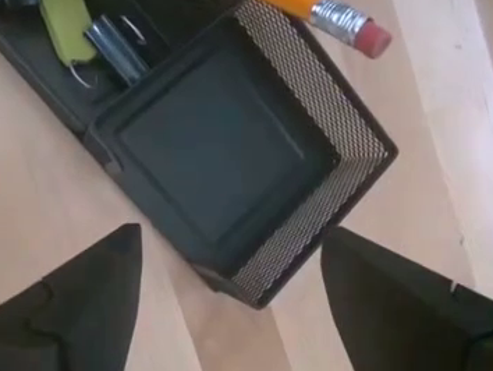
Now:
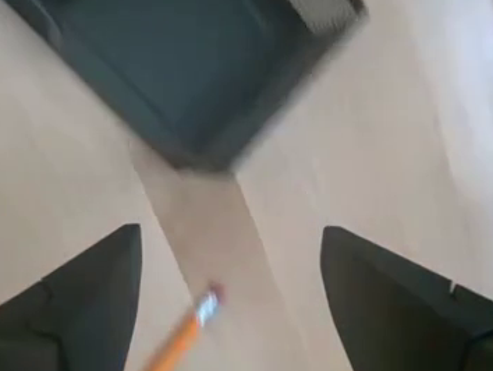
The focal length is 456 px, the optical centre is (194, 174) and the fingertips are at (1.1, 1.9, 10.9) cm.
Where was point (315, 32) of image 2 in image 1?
[350, 168]
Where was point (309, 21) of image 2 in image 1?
[346, 159]
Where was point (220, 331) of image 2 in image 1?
out of view
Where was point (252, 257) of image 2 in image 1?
out of view
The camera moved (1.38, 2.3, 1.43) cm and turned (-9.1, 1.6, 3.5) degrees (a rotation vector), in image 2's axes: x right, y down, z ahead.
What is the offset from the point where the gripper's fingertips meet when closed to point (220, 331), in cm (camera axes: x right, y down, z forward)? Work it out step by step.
In image 1: out of view, so can't triangulate
Estimated depth ≈ 24.3 cm
Right of the camera = (x − centre x) × depth ÷ focal length = (220 − 194) × 24.3 ÷ 456 = 1.4 cm
Down from the camera = (y − centre y) × depth ÷ focal length = (331 − 174) × 24.3 ÷ 456 = 8.4 cm
Offset = (right, down, depth) − fingertips = (1.4, 8.4, 24.3) − (1.1, 1.9, 10.9) = (0.3, 6.5, 13.4) cm
Would closing now pinch that exact spot? no
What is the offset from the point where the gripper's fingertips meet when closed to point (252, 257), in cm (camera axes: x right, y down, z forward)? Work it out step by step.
In image 1: out of view, so can't triangulate
Estimated depth ≈ 24.7 cm
Right of the camera = (x − centre x) × depth ÷ focal length = (252 − 194) × 24.7 ÷ 456 = 3.1 cm
Down from the camera = (y − centre y) × depth ÷ focal length = (257 − 174) × 24.7 ÷ 456 = 4.5 cm
Offset = (right, down, depth) − fingertips = (3.1, 4.5, 24.7) − (1.1, 1.9, 10.9) = (2.0, 2.6, 13.8) cm
Would closing now pinch that exact spot? no
